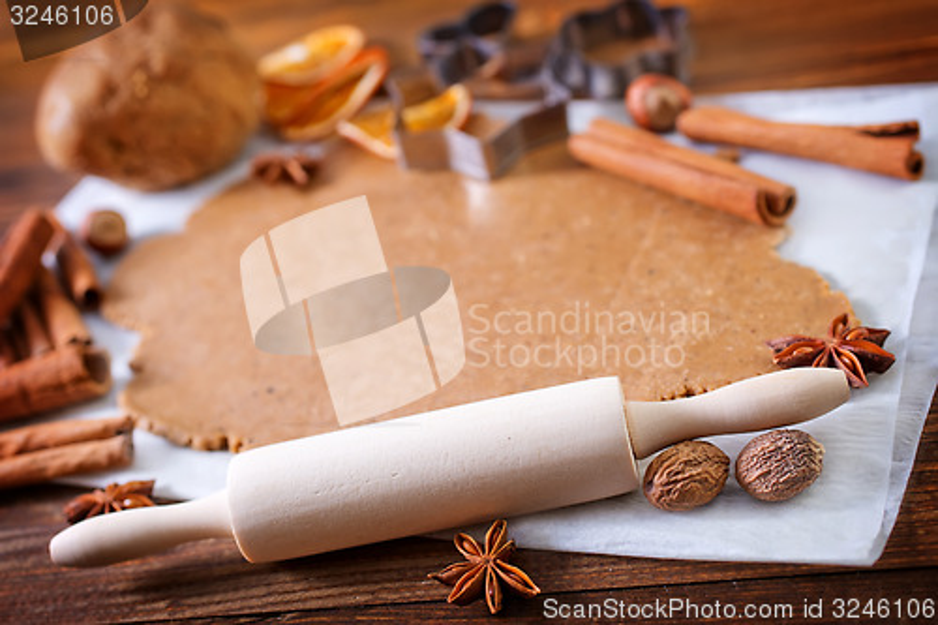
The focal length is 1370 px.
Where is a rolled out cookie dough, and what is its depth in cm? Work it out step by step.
Location: (509, 286)
Opposite edges: (115, 320), (841, 297)
Size in the image = √((841 − 115)² + (320 − 297)²) = 726 px
True size ≈ 23.7 cm
Depth = focal length × true size / size in the image = 1370 × 23.7 / 726 = 44.7 cm
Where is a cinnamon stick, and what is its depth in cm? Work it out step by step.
Location: (813, 139)
Opposite edges: (678, 121), (923, 158)
Size in the image = √((923 − 678)² + (158 − 121)²) = 248 px
True size ≈ 8.3 cm
Depth = focal length × true size / size in the image = 1370 × 8.3 / 248 = 45.9 cm
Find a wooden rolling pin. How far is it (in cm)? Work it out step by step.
Location: (449, 470)
Opposite edges: (49, 548), (843, 385)
Size in the image = √((843 − 49)² + (548 − 385)²) = 811 px
True size ≈ 22.0 cm
Depth = focal length × true size / size in the image = 1370 × 22.0 / 811 = 37.2 cm
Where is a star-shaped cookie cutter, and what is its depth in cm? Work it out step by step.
Location: (471, 139)
Opposite edges: (394, 128), (565, 137)
Size in the image = √((565 − 394)² + (137 − 128)²) = 171 px
True size ≈ 6.3 cm
Depth = focal length × true size / size in the image = 1370 × 6.3 / 171 = 50.5 cm
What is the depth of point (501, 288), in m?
0.451
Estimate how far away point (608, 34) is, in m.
0.549
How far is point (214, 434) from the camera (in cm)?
42.3
